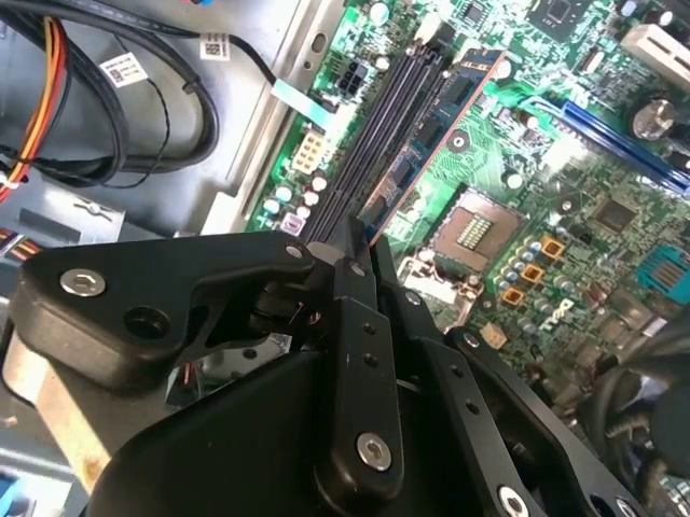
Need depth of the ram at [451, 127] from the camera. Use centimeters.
13.7 cm
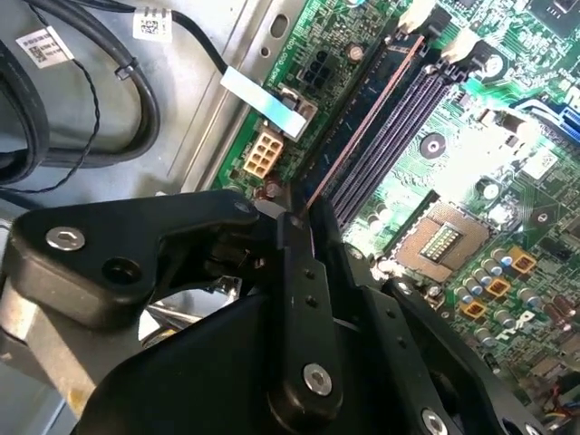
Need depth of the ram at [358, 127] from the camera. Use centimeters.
13.2 cm
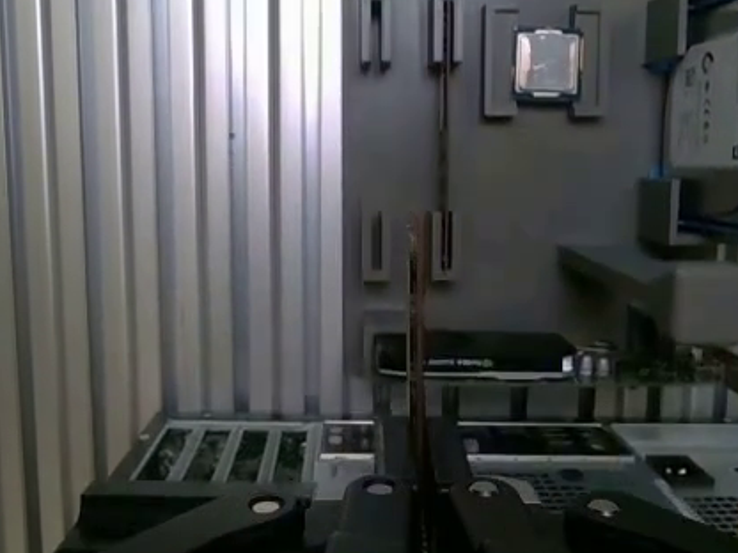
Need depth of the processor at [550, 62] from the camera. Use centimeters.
35.1 cm
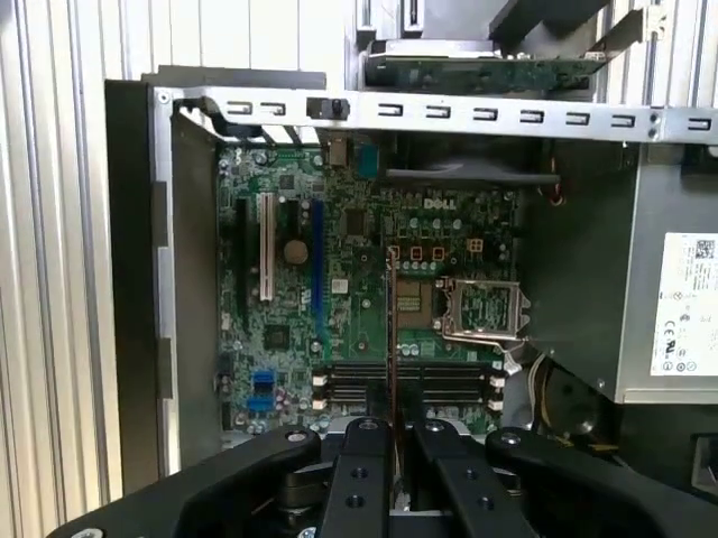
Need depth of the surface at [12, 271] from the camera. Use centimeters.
37.4 cm
